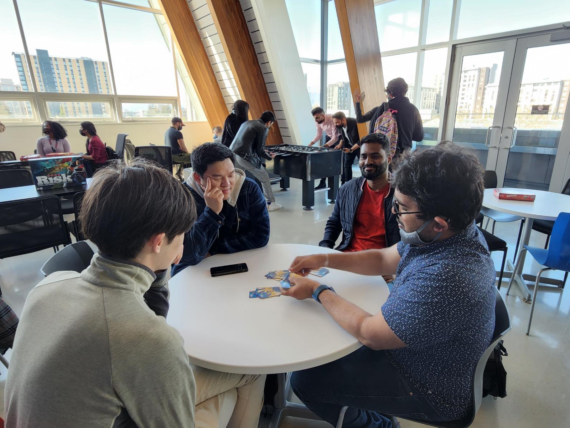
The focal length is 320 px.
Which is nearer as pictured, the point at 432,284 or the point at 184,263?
the point at 432,284

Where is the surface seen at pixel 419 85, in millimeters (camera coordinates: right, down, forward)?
(2491, -2365, 5713)

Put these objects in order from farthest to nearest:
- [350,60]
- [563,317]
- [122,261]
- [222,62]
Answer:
[222,62], [350,60], [563,317], [122,261]

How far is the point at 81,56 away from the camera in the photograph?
269 inches

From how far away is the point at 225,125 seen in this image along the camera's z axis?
17.0 ft

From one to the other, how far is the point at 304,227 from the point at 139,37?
20.8 ft

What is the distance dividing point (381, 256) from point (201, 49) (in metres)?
6.99

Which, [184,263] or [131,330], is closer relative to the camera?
[131,330]

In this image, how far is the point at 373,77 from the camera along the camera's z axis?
4.98 m

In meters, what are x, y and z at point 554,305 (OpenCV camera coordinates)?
(2.11, 0.71, 2.35)

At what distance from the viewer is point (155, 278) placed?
1060mm

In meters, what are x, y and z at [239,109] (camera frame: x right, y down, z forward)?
(-0.68, -1.63, 5.05)

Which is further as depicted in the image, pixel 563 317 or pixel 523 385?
pixel 563 317

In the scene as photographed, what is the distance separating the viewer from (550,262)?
199 centimetres

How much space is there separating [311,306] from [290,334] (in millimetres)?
177

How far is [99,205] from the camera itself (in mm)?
794

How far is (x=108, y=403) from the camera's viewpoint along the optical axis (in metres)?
0.70

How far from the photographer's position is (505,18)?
4.42m

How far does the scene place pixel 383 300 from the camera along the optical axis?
1.24m

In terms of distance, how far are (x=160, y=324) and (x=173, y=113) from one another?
8377mm

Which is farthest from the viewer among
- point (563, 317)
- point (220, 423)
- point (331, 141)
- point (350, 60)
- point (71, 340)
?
point (331, 141)

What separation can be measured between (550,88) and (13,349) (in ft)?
19.1

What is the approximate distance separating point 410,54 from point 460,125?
5.33ft
